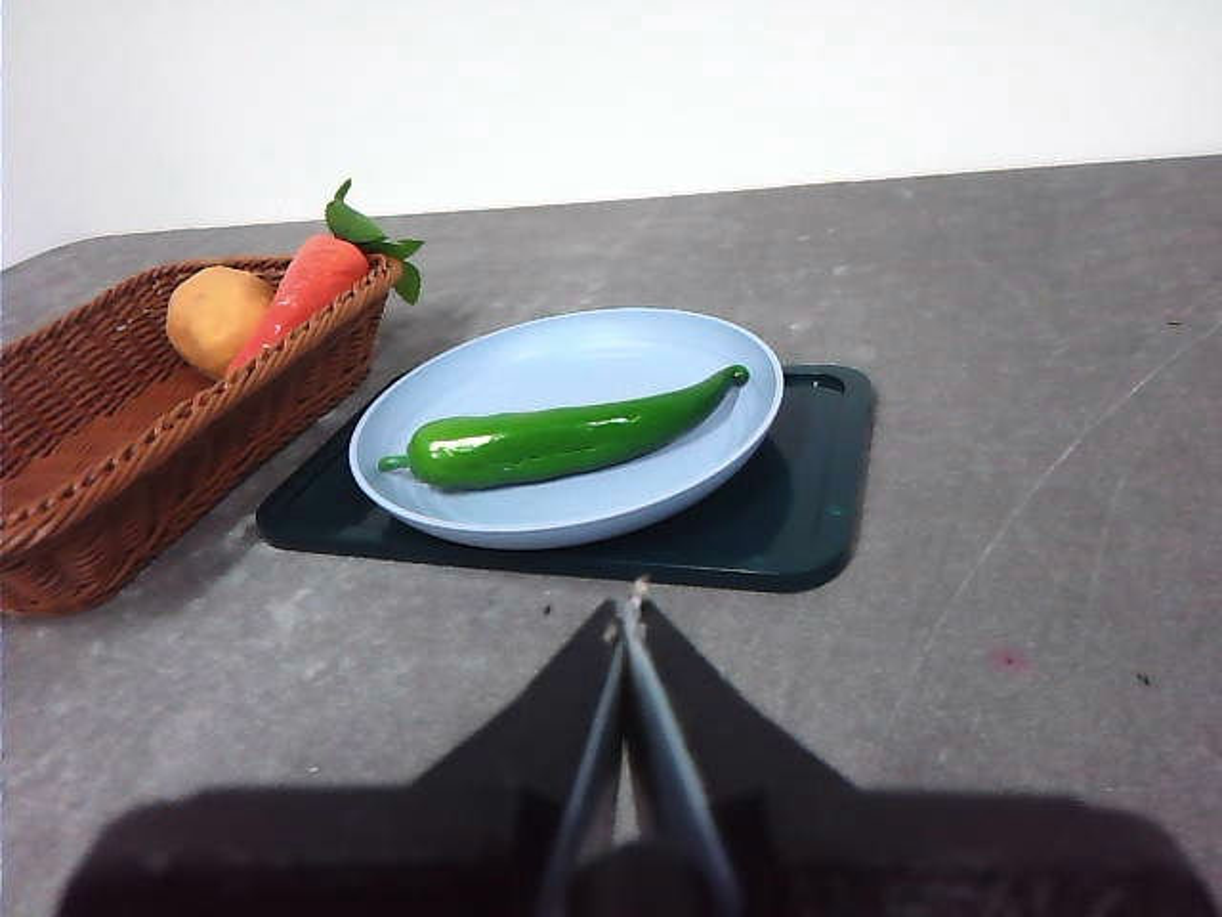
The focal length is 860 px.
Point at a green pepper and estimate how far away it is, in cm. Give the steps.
Location: (461, 453)
Opposite edges: (383, 470), (715, 408)
Span in the image = √((715 - 383)² + (470 - 408)²) = 338 px
True span ≈ 15.3 cm
Depth = focal length · true span / span in the image = 860 · 15.3 / 338 = 38.9 cm
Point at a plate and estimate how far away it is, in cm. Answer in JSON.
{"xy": [604, 354], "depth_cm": 46.8}
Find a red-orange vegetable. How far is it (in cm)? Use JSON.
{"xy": [325, 268], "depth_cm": 48.0}
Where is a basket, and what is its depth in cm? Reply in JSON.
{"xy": [134, 457], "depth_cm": 34.2}
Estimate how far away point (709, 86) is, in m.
0.693
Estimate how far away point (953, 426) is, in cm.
38.5
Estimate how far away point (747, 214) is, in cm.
68.1
